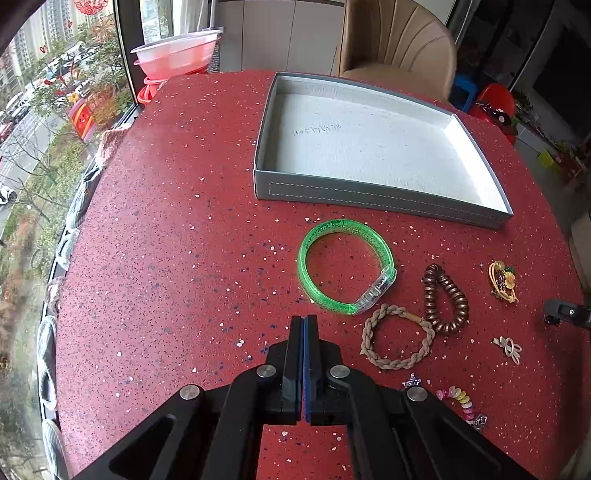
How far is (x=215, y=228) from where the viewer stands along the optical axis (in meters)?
0.194

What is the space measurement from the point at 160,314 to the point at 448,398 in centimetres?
23.4

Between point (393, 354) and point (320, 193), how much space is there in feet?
0.463

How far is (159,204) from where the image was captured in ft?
0.656

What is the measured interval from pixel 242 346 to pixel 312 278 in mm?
71

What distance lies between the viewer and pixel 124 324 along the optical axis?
0.145 m

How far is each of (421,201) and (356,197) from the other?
63mm

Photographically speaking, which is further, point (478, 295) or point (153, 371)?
point (478, 295)

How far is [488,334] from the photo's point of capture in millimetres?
168

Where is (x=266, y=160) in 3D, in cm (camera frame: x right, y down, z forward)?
(-2.9, -7.9, 23.1)

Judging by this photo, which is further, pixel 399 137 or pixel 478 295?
pixel 399 137

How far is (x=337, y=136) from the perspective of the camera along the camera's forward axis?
265 mm

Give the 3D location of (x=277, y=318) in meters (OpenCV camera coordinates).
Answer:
(-0.013, 0.054, 0.164)

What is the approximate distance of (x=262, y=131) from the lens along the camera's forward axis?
212 mm

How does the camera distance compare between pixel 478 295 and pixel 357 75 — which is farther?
pixel 357 75

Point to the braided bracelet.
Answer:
[397, 341]

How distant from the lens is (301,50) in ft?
3.972

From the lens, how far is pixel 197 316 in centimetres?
15.7

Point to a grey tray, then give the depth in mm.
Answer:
(342,194), 201 mm
